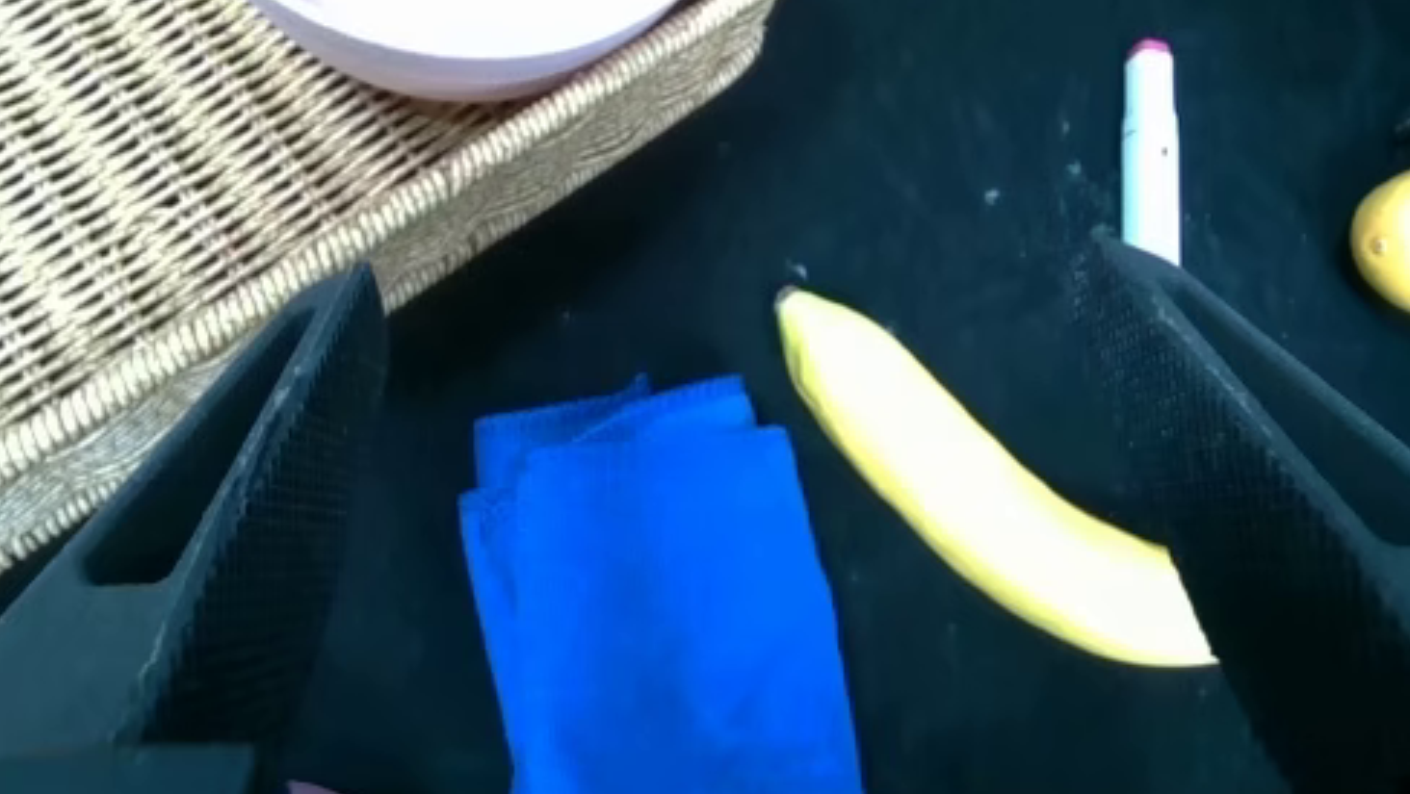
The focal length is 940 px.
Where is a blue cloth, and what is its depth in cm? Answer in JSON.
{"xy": [642, 555], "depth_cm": 23.3}
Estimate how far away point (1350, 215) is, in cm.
34.6
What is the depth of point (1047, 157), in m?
0.330
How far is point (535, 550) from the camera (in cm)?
22.6
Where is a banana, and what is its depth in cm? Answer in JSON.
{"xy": [1084, 578], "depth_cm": 26.4}
